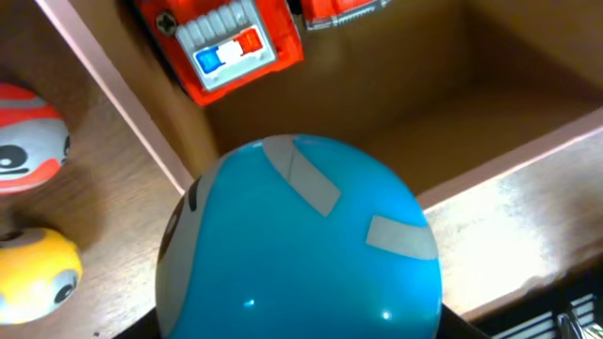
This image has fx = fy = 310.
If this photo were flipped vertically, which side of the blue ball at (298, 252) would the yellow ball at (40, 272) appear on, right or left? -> left
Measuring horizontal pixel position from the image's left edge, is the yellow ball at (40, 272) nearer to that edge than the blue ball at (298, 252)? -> yes
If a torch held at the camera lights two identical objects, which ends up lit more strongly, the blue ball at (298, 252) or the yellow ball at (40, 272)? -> the blue ball
